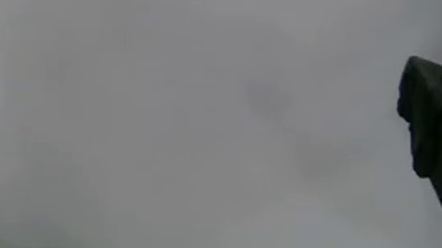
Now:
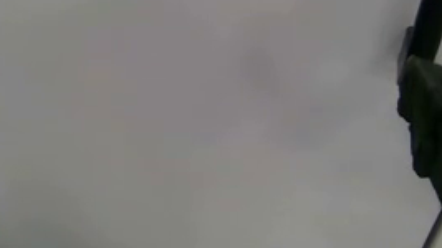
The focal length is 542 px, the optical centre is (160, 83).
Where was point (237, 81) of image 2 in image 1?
[261, 114]
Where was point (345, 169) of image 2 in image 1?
[356, 212]
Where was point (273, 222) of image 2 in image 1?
out of view
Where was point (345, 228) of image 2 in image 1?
out of view
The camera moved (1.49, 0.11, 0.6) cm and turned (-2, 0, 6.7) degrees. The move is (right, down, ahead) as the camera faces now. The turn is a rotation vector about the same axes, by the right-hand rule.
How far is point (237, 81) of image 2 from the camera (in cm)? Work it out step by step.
Same point in image 1: (261, 114)
Lens distortion: small
Without the rotation = (261, 114) rotated by (2, 0, -6.7) degrees = (263, 83)
Shift in x = 263 - 237 = 26 px
Pixels from centre = 263 - 160 = 103 px
Depth = (focal length * move right - pixels from centre * move ahead) / shift = (542 * 1.49 - 103 * 0.6) / 26 = (807.58 - 61.8) / 26 = 745.78 / 26 = 28.7 cm
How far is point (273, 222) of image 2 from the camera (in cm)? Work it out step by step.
Same point in image 1: out of view, so can't triangulate
Depth ~ 34.8 cm
